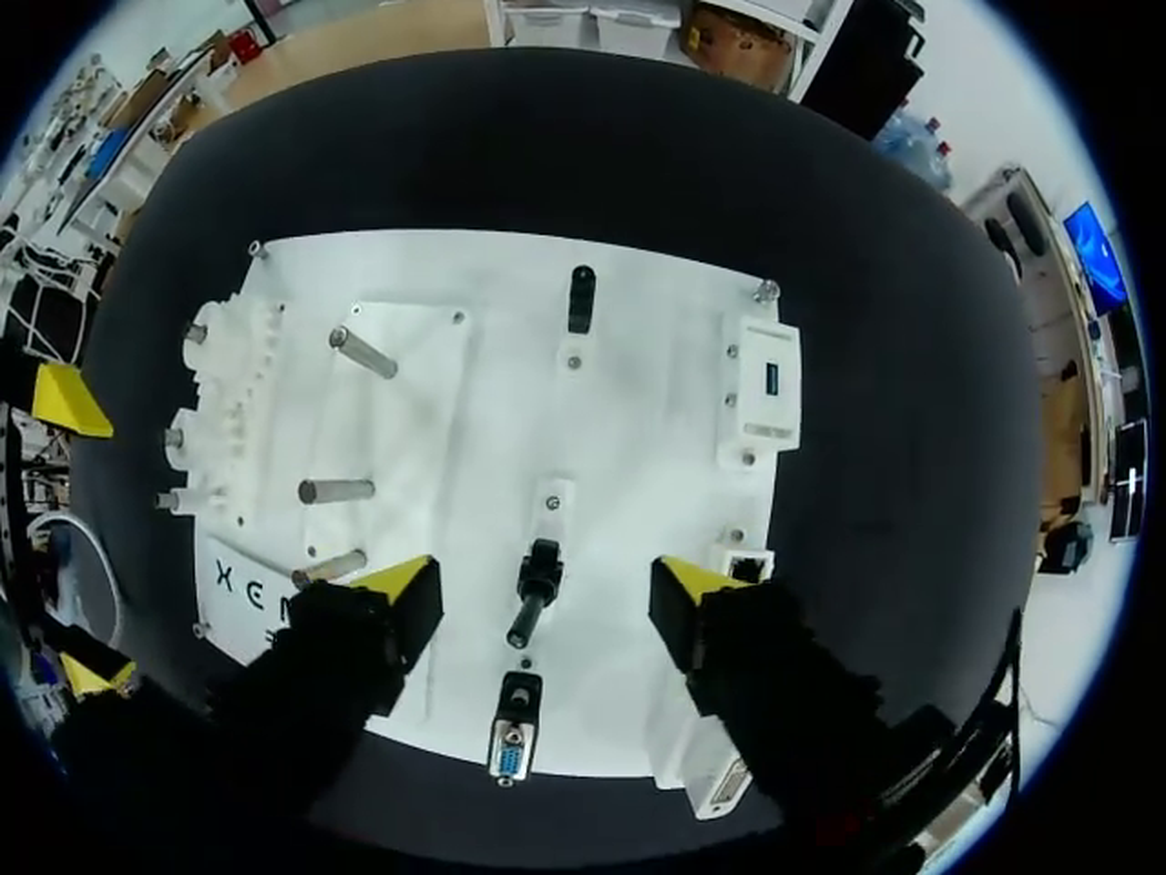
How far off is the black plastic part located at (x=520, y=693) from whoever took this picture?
Close to 0.113 m.

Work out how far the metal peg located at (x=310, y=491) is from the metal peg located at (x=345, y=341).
~0.048 m

